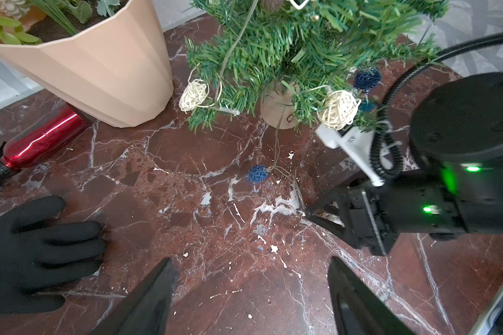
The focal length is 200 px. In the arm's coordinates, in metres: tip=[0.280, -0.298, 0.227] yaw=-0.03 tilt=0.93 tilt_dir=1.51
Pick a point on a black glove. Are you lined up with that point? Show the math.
Black glove: pixel (22, 255)
Where the gripper would land if it went straight down: (245, 263)
Offset right in the image ≈ -0.286 m
Offset up in the image ≈ 0.010 m
Image right, in the arm's axes = (cos(yaw), sin(yaw)) = (cos(-0.03), sin(-0.03)) = (1.000, -0.030)
Image up, in the arm's axes = (-sin(yaw), cos(yaw)) = (0.030, 1.000)
Move = offset right × image right + offset up × image up = -0.286 × (1.000, -0.030) + 0.010 × (0.030, 1.000) = (-0.286, 0.019) m
Target = tip + move = (0.280, -0.298) + (-0.286, 0.019) = (-0.006, -0.279) m
Length of the move = √((-0.286)² + 0.019²) = 0.287 m
Lined up (within 0.02 m)? 0.287 ≥ 0.02, so no
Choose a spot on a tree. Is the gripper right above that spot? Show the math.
Tree: pixel (302, 48)
Where the gripper would land if it went straight down: (245, 263)
Offset right in the image ≈ 0.048 m
Offset up in the image ≈ 0.160 m
Image right, in the arm's axes = (cos(yaw), sin(yaw)) = (cos(-0.03), sin(-0.03)) = (1.000, -0.030)
Image up, in the arm's axes = (-sin(yaw), cos(yaw)) = (0.030, 1.000)
Move = offset right × image right + offset up × image up = 0.048 × (1.000, -0.030) + 0.160 × (0.030, 1.000) = (0.053, 0.159) m
Target = tip + move = (0.280, -0.298) + (0.053, 0.159) = (0.333, -0.139) m
Length of the move = √(0.053² + 0.159²) = 0.168 m
Lined up (within 0.02 m)? 0.168 ≥ 0.02, so no
